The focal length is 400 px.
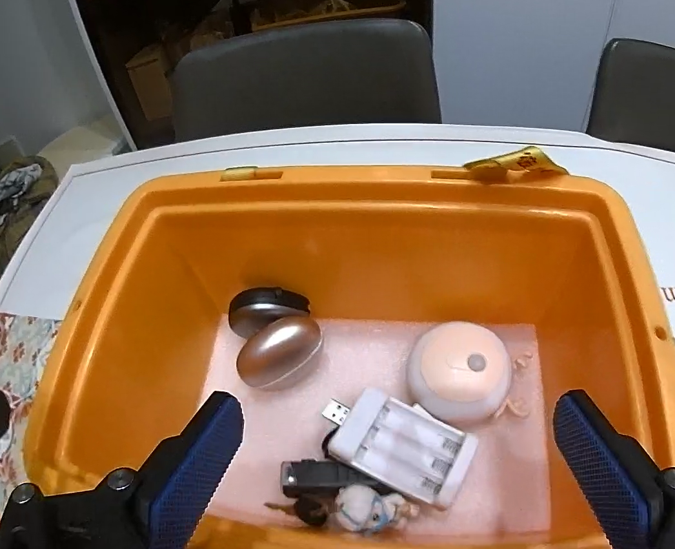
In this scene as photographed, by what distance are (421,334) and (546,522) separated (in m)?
0.165

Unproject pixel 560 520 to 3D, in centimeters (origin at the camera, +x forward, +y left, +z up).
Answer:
(18.0, -13.0, -15.1)

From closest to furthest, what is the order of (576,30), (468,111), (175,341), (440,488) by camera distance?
(440,488)
(175,341)
(576,30)
(468,111)

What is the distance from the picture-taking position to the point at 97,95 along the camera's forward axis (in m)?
1.250

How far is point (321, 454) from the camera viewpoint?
0.254 meters

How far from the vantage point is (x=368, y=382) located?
0.278 meters

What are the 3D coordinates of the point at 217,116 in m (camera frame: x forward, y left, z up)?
(0.530, 0.180, 0.227)

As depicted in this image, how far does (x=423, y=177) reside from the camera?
0.199 m

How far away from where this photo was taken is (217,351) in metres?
0.313

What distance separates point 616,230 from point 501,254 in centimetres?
7.3

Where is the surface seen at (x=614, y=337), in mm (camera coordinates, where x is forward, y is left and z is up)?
(150, -126, -29)

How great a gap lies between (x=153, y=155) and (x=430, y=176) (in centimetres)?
48.8

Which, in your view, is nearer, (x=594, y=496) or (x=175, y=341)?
(x=594, y=496)

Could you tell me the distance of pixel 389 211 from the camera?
0.210m

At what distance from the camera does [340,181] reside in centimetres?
20.7

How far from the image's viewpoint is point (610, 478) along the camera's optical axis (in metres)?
0.065

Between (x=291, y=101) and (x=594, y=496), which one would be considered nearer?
(x=594, y=496)

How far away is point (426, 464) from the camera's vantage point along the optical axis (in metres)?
0.206

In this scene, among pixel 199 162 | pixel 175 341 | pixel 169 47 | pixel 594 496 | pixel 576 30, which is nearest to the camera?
pixel 594 496

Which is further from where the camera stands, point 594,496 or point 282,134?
point 282,134

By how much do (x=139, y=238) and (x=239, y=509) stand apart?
0.190 metres

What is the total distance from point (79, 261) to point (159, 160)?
7.37 inches

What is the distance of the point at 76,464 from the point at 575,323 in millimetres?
287
